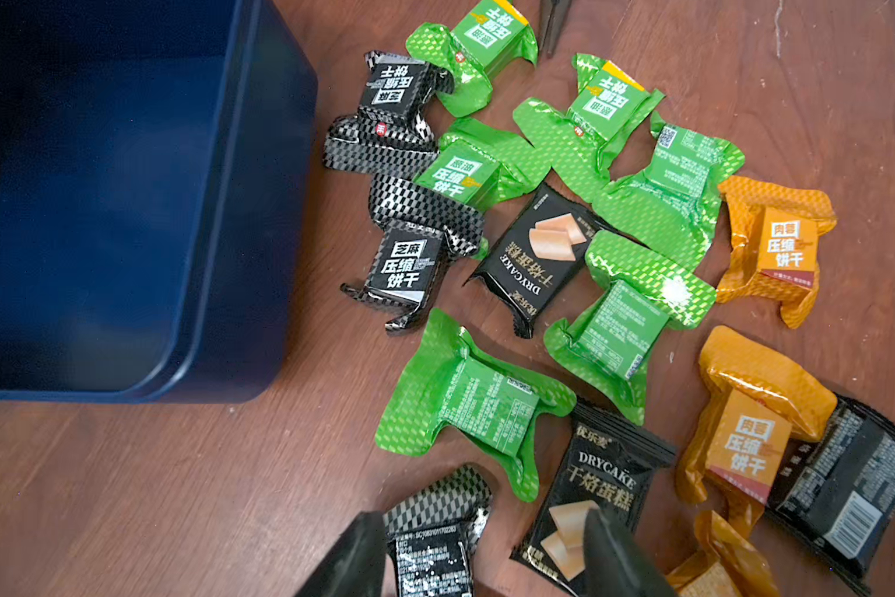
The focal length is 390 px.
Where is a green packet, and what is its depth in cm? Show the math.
Location: (465, 390)
Opposite edges: (401, 375), (534, 430)
Apparent size = √((534 - 401)² + (430 - 375)²) = 144 px
True size ≈ 6.9 cm
Distance from the camera = focal length × true size / apparent size = 390 × 6.9 / 144 = 18.7 cm
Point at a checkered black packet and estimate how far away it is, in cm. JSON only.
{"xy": [434, 526], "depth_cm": 18.1}
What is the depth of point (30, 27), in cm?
22.1
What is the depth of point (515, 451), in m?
0.187
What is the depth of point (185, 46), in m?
0.236
